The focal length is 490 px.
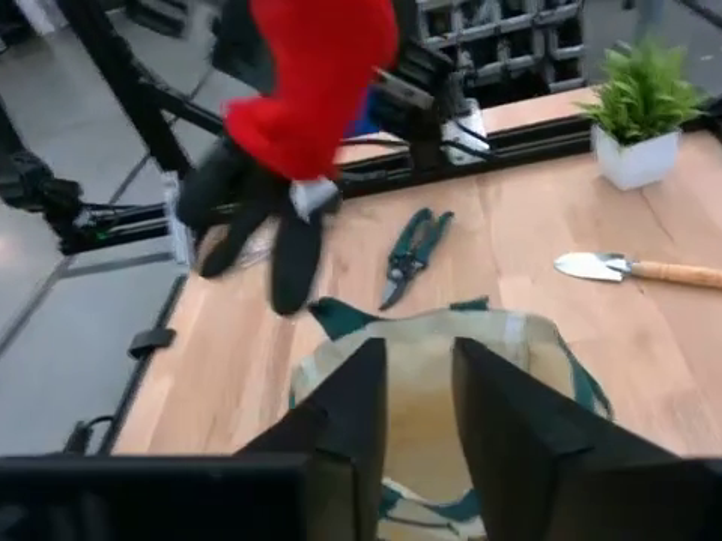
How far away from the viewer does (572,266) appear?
1.699ft

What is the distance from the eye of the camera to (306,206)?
230 millimetres

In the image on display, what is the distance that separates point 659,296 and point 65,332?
237.1 centimetres

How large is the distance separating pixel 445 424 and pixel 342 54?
22.6cm

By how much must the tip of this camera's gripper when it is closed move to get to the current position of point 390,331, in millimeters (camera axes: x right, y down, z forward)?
(9, 24, 238)

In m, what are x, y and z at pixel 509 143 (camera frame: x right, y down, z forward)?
(0.215, -0.184, 0.701)

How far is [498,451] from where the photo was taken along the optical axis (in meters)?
0.075

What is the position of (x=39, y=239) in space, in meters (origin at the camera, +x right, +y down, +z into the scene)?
(-1.924, -0.186, 2.934)

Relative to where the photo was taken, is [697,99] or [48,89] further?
[48,89]

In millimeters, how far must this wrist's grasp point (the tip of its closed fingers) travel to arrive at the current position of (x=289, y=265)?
136

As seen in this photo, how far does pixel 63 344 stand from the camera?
2122 millimetres

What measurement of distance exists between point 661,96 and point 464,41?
1.857 meters

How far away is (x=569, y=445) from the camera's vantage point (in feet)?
0.196

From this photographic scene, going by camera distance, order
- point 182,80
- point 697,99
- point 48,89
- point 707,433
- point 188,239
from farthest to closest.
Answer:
point 48,89 → point 182,80 → point 188,239 → point 697,99 → point 707,433

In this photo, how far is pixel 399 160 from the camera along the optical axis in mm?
742

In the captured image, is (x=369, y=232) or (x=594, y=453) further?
(x=369, y=232)

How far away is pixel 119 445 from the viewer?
1.682 feet

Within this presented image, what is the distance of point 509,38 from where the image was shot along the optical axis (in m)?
2.133

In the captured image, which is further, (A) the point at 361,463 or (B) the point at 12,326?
(B) the point at 12,326

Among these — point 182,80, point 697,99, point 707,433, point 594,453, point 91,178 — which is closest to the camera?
point 594,453

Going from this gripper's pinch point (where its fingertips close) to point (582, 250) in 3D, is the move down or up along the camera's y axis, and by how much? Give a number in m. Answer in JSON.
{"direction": "up", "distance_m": 0.042}

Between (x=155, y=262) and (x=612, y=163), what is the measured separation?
7.426ft

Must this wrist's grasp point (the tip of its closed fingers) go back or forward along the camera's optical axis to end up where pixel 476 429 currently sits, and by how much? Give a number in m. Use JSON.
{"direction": "back", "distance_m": 0.023}

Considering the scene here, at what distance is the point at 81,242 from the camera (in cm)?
82.9

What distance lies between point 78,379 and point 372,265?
70.71 inches

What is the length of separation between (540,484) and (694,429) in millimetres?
399

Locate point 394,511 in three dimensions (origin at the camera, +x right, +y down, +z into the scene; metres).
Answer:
(0.018, 0.131, 0.262)
